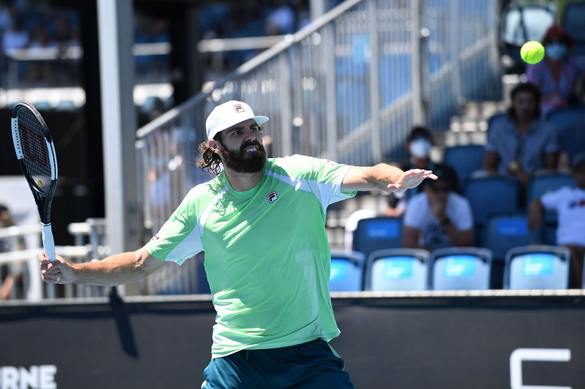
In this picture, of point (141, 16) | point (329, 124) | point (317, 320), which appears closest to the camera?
point (317, 320)

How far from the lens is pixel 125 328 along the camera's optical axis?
1194 centimetres

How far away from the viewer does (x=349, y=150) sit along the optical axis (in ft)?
56.7

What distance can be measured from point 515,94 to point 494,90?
16.7 feet

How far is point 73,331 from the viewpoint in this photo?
1209cm

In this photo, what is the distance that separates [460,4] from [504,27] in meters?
0.93

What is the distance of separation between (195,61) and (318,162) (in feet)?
49.7

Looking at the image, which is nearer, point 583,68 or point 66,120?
point 583,68

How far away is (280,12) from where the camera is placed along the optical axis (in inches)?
1244

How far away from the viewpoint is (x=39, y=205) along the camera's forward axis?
7719mm

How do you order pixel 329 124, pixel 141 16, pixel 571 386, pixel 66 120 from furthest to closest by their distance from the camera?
pixel 141 16 > pixel 66 120 > pixel 329 124 > pixel 571 386

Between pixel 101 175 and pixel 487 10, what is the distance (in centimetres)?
629

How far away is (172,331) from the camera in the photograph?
466 inches

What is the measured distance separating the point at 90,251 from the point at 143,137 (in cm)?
124

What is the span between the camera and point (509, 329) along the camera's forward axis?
11.0 meters

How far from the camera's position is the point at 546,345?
10.8 meters

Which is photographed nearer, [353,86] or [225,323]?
[225,323]

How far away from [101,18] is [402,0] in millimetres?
5149

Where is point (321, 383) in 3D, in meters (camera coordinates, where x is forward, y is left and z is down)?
(7.38, -0.14, 0.92)

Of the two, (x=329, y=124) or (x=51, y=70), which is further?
(x=51, y=70)

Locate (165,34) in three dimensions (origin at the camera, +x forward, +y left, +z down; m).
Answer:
(33.81, 2.84, -3.58)

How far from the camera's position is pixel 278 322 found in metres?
7.59

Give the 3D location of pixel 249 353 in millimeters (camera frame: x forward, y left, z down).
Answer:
(7652, 216, 805)
